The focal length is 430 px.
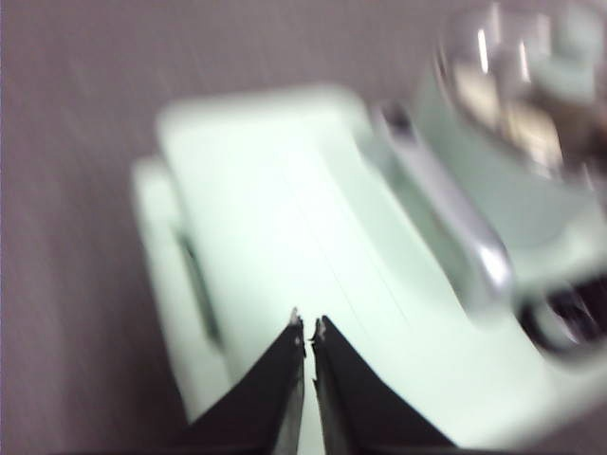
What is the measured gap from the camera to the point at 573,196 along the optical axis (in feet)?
0.91

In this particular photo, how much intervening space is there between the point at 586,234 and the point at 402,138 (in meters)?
0.20

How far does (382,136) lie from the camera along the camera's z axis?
0.946ft

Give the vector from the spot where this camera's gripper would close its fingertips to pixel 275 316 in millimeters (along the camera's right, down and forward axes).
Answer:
(-20, 17, 104)

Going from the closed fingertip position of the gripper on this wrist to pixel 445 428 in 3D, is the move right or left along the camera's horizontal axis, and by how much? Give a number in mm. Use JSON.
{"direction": "right", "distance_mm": 63}

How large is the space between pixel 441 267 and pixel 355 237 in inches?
2.17

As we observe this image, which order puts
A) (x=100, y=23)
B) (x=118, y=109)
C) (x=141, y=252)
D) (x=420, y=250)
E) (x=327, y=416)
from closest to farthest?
(x=327, y=416) → (x=420, y=250) → (x=141, y=252) → (x=118, y=109) → (x=100, y=23)

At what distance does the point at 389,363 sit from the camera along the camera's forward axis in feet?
0.73

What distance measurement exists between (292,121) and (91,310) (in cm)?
19.9

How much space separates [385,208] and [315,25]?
0.42 m

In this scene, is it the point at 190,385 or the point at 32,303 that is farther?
the point at 32,303

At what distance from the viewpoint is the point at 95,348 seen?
28.8 centimetres

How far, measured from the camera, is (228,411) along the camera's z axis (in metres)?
0.08

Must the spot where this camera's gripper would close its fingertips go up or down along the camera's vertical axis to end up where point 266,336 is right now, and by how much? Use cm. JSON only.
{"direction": "down", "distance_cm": 2.6}

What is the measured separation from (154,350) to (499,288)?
222mm

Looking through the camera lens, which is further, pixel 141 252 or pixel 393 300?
pixel 141 252

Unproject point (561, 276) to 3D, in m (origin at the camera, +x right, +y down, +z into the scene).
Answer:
(0.189, 0.037, 0.327)

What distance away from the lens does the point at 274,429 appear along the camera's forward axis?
0.07m

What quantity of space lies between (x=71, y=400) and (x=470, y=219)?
0.862 feet

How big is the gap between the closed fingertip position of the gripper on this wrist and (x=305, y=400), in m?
0.09

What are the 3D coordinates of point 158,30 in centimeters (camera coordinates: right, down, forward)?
(-18.6, -24.2, 53.0)

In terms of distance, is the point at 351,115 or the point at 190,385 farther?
the point at 351,115

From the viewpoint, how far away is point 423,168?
269 mm

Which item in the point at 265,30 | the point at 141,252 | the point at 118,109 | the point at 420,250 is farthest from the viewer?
the point at 265,30

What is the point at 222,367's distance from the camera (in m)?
0.21

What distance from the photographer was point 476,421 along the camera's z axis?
21.2 centimetres

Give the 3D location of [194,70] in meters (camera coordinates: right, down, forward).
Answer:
(-0.134, -0.182, 0.499)
